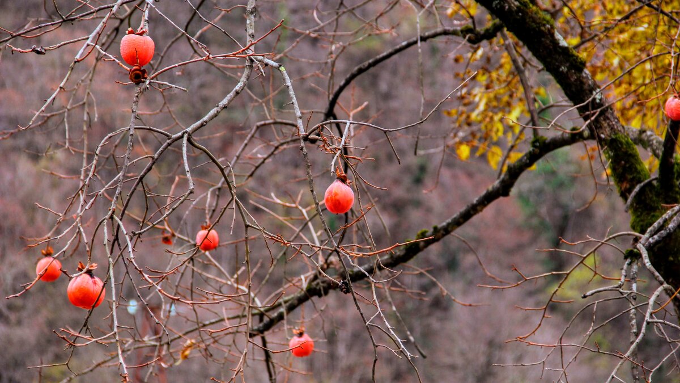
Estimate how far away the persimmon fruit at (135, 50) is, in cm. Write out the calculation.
Edges: (141, 29), (141, 67)
Physical size ≈ 6.8 cm
Size in the image = 67 - 29 = 38 px
Focal length ≈ 2480 px
Depth = focal length × physical size / size in the image = 2480 × 6.8 / 38 = 443.8 cm
